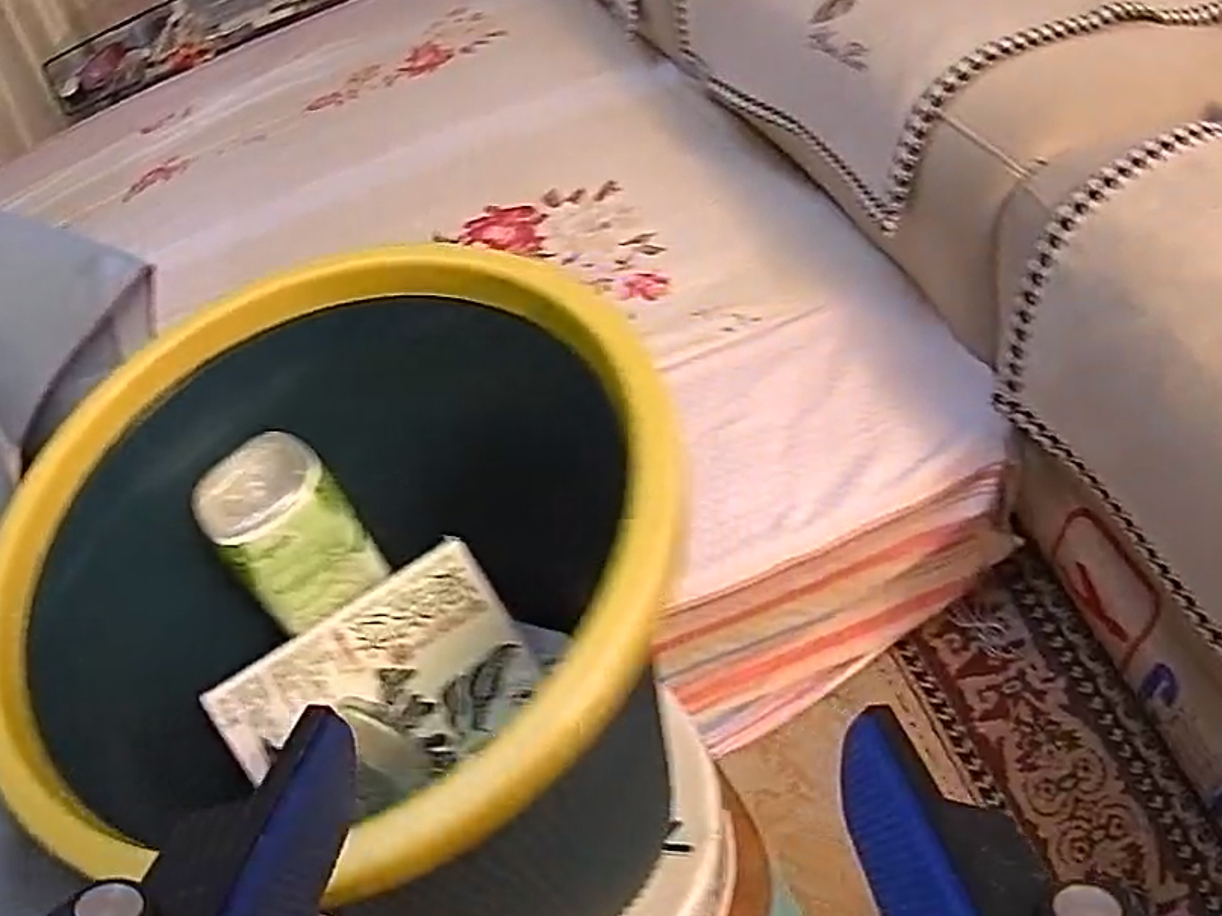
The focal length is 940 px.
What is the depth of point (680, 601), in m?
0.769
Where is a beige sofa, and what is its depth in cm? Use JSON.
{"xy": [1210, 32], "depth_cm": 72.4}
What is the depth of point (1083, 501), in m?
0.755
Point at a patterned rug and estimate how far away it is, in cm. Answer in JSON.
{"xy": [1030, 759], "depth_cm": 80.8}
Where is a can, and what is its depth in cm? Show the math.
Location: (288, 533)
Endpoints: (228, 569), (343, 492)
Size in pixels = sqrt((343 - 228)^2 + (569 - 492)^2) = 138 px
True size: about 5.2 cm
Distance = focal length * true size / size in pixels = 940 * 5.2 / 138 = 35.4 cm
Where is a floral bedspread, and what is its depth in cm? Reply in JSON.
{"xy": [530, 168], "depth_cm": 128.0}
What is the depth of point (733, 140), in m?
1.218
